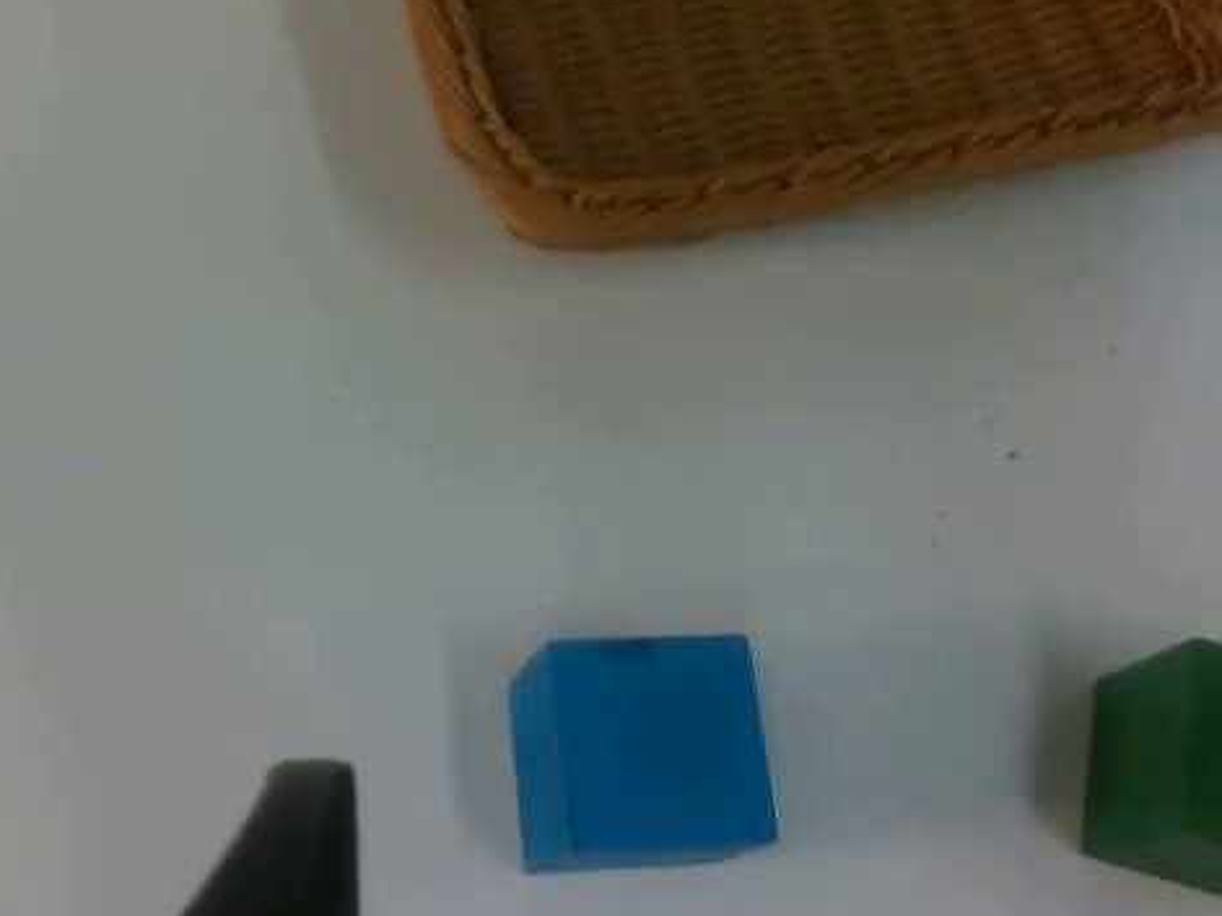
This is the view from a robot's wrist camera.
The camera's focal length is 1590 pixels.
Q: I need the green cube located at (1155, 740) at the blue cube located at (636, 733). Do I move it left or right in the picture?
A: Left
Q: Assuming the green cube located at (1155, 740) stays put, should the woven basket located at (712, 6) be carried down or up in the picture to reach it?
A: Down
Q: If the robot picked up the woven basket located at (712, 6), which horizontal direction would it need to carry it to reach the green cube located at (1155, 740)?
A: Right
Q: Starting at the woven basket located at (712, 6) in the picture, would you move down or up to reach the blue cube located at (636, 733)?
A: Down
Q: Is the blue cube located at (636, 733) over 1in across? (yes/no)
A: Yes
